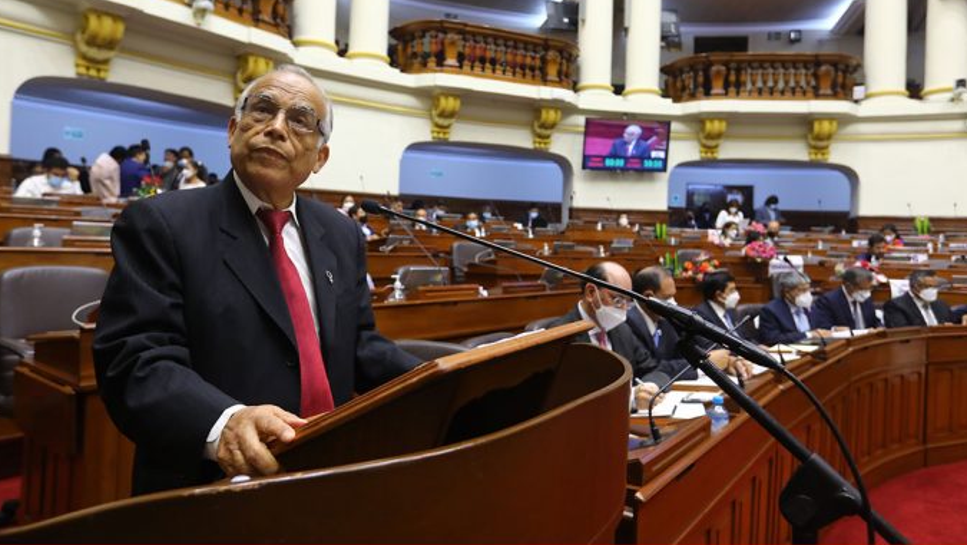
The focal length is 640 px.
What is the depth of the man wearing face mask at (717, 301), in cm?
407.0
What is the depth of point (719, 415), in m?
1.927
